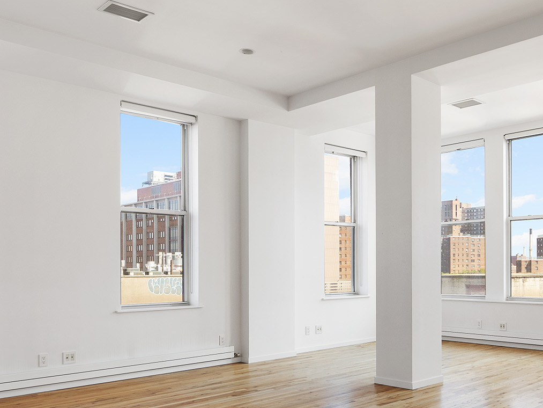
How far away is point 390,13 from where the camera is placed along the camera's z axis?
437 cm

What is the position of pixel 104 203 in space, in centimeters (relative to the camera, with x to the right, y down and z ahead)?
(-155, 1, 611)

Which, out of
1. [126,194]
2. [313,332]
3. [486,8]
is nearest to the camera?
[486,8]

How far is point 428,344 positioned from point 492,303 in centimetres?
288

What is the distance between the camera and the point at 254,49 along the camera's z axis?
17.4 feet

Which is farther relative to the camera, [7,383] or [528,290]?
[528,290]

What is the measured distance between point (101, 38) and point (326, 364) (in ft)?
12.7

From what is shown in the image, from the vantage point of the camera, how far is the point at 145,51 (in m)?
5.49

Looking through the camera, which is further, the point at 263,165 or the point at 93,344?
the point at 263,165

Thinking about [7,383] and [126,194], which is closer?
[7,383]

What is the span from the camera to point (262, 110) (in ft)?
21.8

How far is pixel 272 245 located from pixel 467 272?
3.05m

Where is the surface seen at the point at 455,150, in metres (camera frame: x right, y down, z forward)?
(2.75, -0.80, 8.49)

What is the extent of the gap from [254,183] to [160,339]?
1.98 meters

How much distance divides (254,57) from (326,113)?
143cm

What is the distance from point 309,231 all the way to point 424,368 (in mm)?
2967

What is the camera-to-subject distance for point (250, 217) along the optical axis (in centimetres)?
688

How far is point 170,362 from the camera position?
6341 mm

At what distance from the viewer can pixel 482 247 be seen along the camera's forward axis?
314 inches

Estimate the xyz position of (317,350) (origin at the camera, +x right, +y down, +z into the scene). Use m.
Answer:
(0.62, 1.88, 7.50)

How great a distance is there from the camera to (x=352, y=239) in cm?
836

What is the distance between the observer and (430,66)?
501cm

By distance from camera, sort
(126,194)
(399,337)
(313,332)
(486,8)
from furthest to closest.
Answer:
(313,332)
(126,194)
(399,337)
(486,8)
